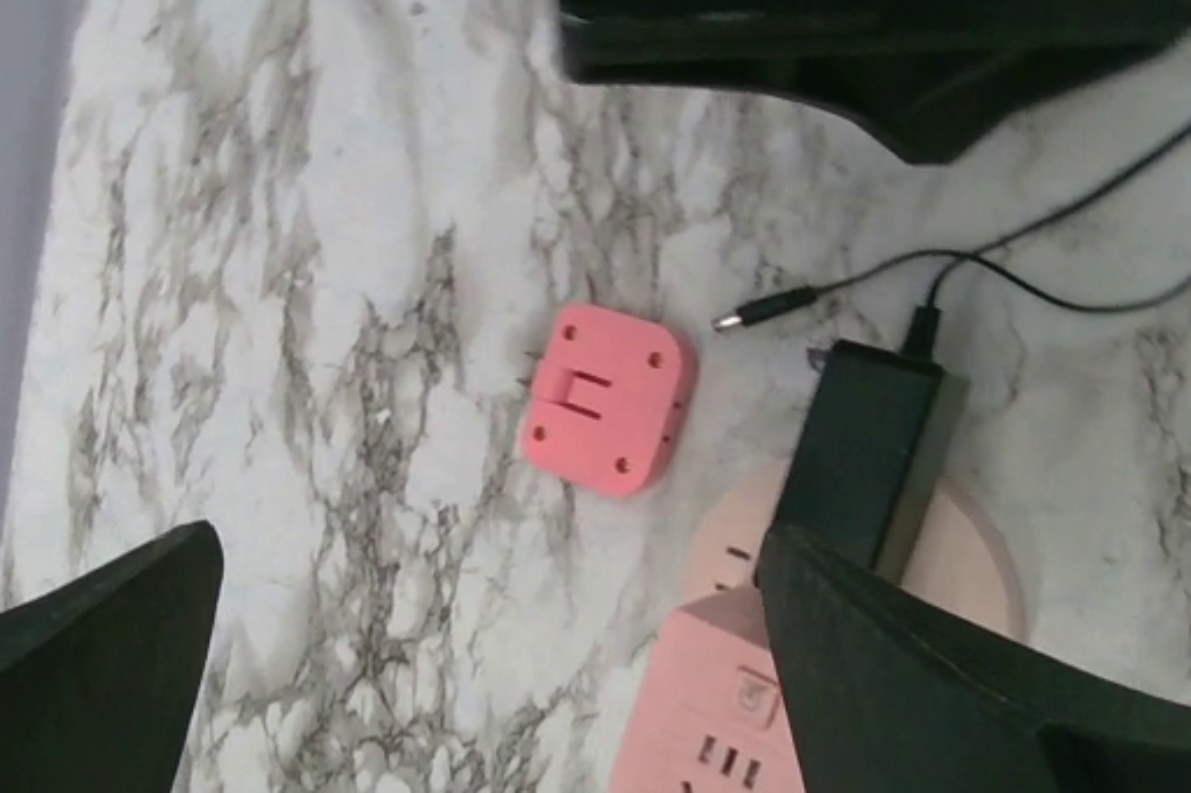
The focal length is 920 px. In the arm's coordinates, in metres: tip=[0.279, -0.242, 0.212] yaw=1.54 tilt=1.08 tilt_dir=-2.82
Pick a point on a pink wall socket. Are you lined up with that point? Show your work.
Pink wall socket: pixel (705, 770)
Going straight down, the gripper lands at: (822, 534)
Gap right in the image ≈ -0.009 m
Gap up in the image ≈ -0.061 m
Image right, in the arm's axes = (cos(yaw), sin(yaw)) = (cos(1.54), sin(1.54)) = (0.031, 1.000)
Image up, in the arm's axes = (-sin(yaw), cos(yaw)) = (-1.000, 0.031)
Move = gap right · image right + gap up · image up = -0.009 · (0.031, 1.000) + (-0.061) · (-1.000, 0.031) = (0.061, -0.011) m
New position = tip + move = (0.279, -0.242) + (0.061, -0.011) = (0.340, -0.253) m
Distance to move = √(0.061² + (-0.011)²) = 0.062 m
Lined up (within 0.02 m)? 0.062 ≥ 0.02, so no
